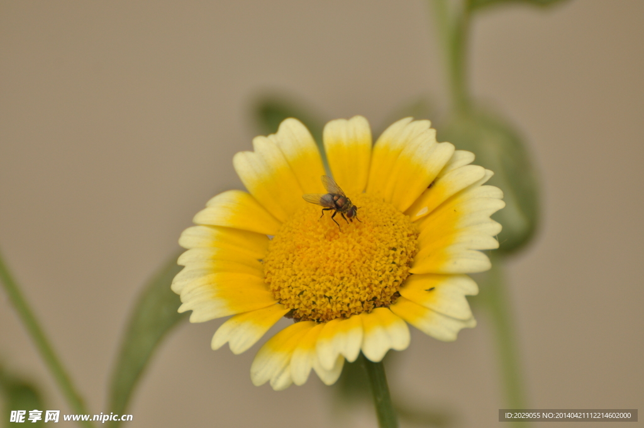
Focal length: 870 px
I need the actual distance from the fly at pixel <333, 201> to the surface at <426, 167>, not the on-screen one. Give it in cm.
1.2 cm.

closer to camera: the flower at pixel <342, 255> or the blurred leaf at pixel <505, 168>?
The flower.

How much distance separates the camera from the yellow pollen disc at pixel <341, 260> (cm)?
10.6 cm.

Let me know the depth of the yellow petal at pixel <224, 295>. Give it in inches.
4.1 in.

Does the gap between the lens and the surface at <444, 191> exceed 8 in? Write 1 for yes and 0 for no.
0

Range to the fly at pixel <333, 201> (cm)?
10.9 cm.

